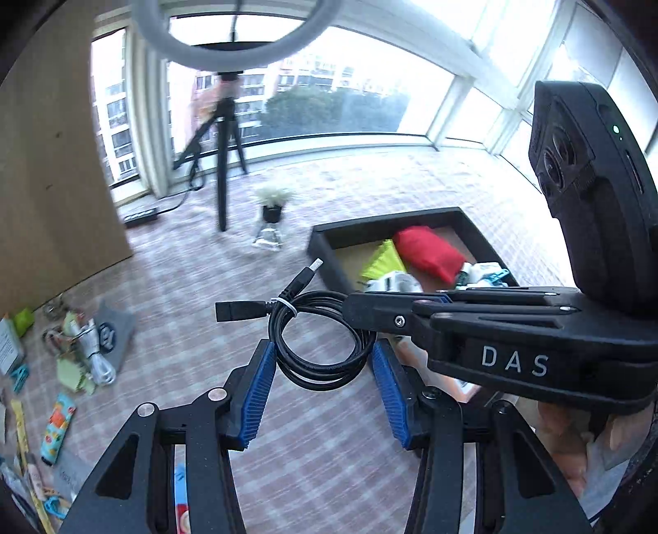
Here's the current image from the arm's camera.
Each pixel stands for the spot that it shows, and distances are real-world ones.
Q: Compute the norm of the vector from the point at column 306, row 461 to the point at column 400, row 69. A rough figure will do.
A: 0.81 m.
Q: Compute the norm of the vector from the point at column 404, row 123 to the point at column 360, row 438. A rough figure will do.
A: 0.82 m.
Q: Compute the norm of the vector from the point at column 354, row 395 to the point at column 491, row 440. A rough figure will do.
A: 0.23 m.
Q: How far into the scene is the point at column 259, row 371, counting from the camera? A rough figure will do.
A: 0.09 m.
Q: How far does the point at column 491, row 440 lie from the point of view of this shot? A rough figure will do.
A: 0.05 m.
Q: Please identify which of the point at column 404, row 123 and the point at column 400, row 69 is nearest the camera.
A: The point at column 400, row 69.
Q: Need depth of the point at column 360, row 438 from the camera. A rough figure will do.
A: 0.24 m.
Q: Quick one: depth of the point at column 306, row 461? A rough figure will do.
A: 0.21 m.
